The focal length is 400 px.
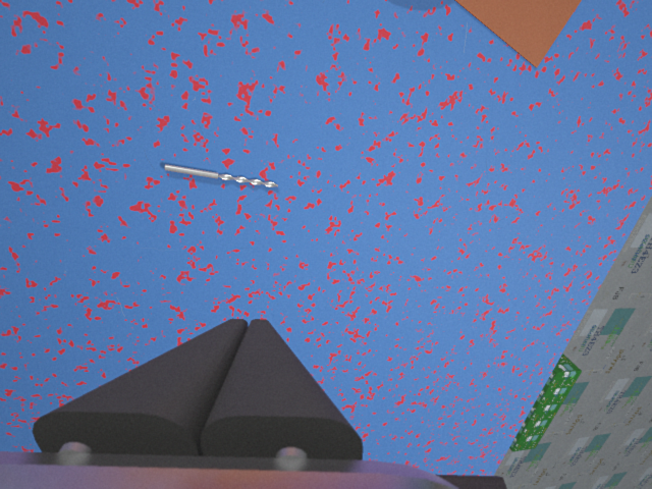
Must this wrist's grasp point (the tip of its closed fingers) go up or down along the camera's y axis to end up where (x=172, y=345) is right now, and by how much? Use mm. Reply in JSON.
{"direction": "down", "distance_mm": 37}

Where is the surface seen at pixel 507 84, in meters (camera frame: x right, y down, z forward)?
(0.102, -0.090, 0.224)

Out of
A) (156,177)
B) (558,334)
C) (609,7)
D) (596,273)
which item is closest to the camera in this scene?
(156,177)

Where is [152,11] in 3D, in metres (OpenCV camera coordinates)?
(-0.073, -0.097, 0.166)

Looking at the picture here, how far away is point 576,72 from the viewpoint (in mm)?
232

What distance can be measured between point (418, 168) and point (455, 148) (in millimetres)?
25

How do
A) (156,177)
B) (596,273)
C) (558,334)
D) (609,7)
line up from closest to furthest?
(156,177) → (609,7) → (596,273) → (558,334)

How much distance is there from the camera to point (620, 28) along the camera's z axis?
226 mm

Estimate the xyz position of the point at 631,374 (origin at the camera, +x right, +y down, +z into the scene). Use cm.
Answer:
(133.7, 56.9, 174.3)

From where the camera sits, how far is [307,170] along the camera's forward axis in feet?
0.71

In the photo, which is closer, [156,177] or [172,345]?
[156,177]

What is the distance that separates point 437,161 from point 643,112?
14.6 cm

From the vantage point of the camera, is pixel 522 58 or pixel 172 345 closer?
pixel 522 58

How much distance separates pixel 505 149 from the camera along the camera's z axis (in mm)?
244

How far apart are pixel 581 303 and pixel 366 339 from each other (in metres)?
0.19

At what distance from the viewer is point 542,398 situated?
124.5cm

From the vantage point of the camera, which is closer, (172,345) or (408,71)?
(408,71)

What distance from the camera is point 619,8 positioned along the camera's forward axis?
8.66 inches

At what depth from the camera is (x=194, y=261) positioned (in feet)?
0.74

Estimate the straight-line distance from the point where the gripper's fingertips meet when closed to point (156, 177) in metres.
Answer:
0.12

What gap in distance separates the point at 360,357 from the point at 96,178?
0.678ft

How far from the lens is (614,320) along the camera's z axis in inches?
59.74

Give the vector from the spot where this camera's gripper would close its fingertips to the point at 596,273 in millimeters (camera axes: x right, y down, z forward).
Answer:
(240, -2, 208)

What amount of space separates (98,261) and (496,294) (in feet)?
0.88

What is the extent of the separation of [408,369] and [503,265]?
10.9 cm

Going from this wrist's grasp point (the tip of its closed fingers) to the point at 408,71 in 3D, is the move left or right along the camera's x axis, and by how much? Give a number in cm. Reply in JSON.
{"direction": "right", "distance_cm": 6.4}

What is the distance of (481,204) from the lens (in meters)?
0.26
